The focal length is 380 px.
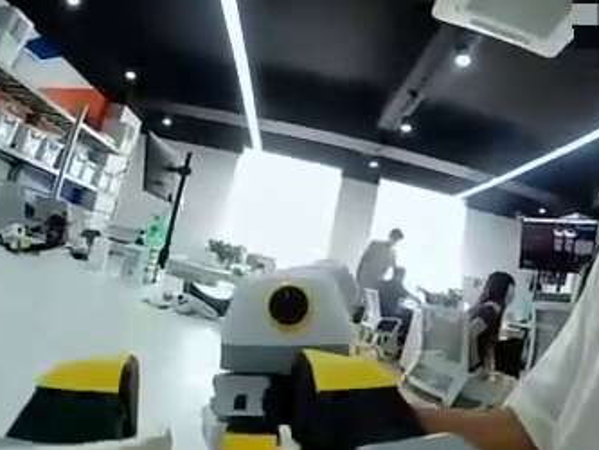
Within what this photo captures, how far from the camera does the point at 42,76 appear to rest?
10.040 ft

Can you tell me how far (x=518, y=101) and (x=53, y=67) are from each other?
5050mm

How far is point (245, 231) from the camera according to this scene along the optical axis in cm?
555.7

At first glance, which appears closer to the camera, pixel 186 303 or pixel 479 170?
pixel 186 303

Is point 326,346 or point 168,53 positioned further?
point 168,53

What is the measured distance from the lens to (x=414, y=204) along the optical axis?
593.5cm

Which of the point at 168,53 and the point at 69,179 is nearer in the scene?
the point at 69,179

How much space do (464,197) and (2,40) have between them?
249.70 inches

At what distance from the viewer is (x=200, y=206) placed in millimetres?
5516

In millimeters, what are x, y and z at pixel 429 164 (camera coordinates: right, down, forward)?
(1899, -813, 5232)

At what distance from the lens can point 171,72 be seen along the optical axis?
160.18 inches

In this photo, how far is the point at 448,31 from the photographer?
269.9 centimetres

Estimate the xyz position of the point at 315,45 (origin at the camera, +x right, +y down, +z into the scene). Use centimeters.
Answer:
(21.1, -166.0, 330.6)

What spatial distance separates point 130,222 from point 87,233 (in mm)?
3765

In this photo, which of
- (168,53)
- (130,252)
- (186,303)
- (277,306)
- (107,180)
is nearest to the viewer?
(277,306)

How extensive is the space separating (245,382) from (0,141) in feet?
9.90

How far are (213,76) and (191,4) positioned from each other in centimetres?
138.5

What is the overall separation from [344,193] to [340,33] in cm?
311.9

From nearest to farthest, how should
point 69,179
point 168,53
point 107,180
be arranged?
point 69,179
point 168,53
point 107,180

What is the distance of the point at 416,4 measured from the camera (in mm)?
2475

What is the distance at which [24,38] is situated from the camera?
80.50 inches

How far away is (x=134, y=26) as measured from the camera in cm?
309.1

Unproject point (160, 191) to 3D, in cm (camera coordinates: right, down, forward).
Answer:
(-79.0, -18.7, 206.8)
